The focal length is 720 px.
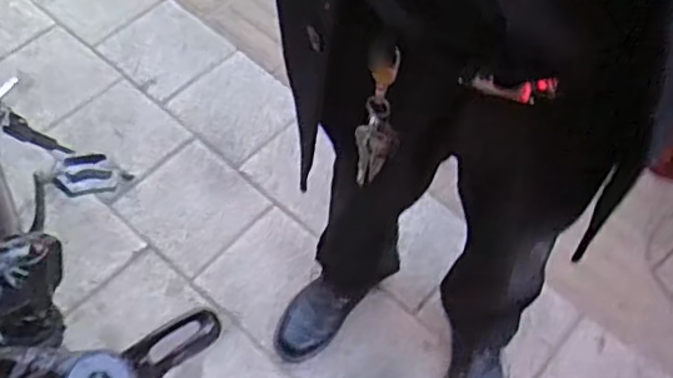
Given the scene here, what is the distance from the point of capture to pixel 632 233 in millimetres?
1502

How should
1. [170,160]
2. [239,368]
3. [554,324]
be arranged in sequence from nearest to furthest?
[239,368] → [554,324] → [170,160]

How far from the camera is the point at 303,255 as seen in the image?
1390 mm

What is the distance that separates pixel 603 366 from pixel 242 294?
68.2 centimetres

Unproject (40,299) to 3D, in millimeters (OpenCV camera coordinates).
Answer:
(-199, 74, 481)

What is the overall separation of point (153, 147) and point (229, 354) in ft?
1.65

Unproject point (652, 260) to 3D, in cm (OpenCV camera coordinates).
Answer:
(67.5, 15.4, 153.0)

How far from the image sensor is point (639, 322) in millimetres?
1412

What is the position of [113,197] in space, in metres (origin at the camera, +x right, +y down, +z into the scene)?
(-0.440, 0.016, 1.411)

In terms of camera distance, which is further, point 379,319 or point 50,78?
point 50,78

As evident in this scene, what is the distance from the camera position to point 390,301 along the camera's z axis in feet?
4.33

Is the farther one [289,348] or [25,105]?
[25,105]

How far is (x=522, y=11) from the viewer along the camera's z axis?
1.817ft

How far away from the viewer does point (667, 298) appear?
4.657ft

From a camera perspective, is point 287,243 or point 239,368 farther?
point 287,243

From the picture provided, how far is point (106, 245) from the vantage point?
1.36 metres

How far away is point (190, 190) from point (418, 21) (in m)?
0.95

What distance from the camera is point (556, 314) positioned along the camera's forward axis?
54.10 inches

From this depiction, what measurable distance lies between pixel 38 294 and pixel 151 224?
93.7 cm

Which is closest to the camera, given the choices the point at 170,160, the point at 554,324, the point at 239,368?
the point at 239,368

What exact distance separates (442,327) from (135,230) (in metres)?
0.61

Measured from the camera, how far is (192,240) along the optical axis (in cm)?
139.7

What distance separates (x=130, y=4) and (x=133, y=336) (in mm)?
925
